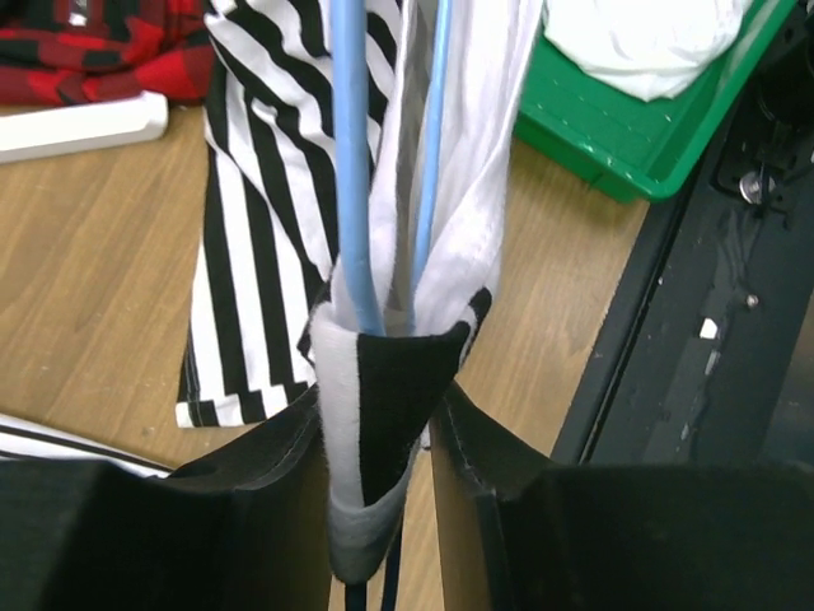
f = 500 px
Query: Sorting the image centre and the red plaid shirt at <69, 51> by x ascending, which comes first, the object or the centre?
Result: the object
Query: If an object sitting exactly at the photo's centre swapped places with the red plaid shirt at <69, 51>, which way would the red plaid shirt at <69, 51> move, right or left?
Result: right
